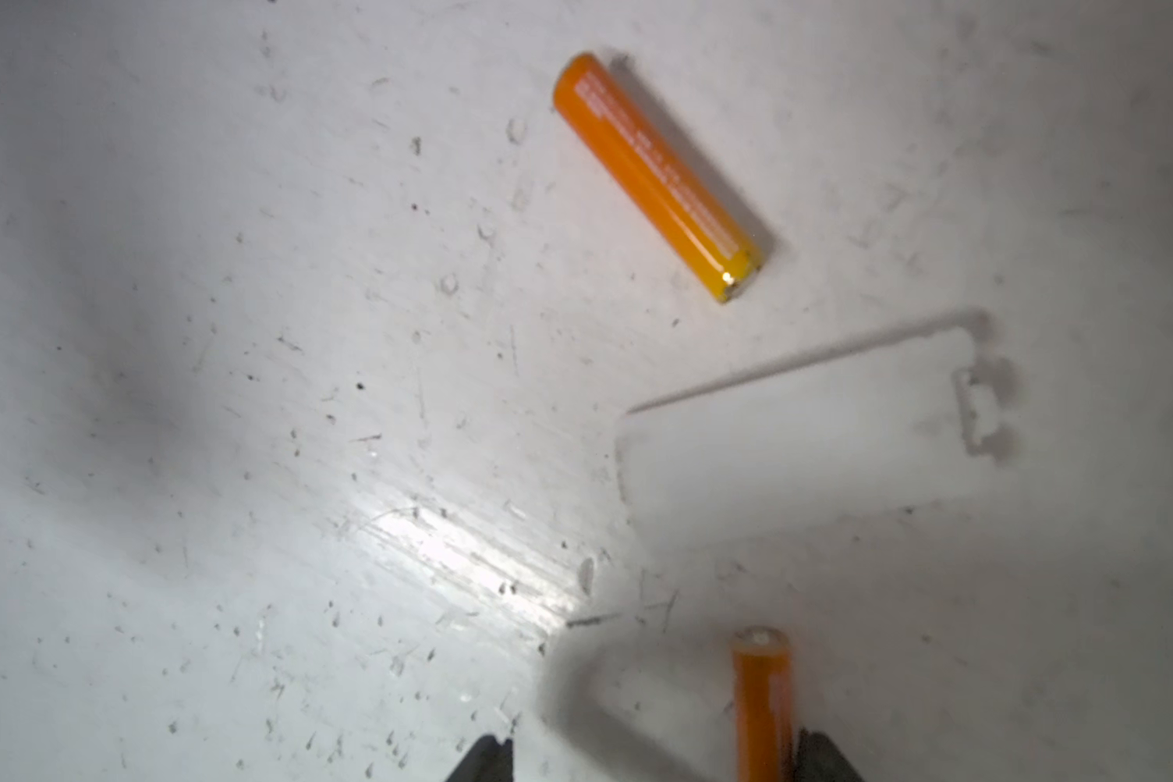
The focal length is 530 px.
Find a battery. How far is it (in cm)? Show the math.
Position in the image: (705, 236)
Endpoints: (564, 69), (745, 283)
Apparent size = sqrt((745 - 564)^2 + (283 - 69)^2) = 280 px
Physical size ≈ 4.3 cm
Distance from the camera = focal length * physical size / apparent size = 530 * 4.3 / 280 = 8.1 cm
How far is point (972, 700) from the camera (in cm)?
9.5
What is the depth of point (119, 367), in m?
0.113
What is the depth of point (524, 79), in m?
0.093
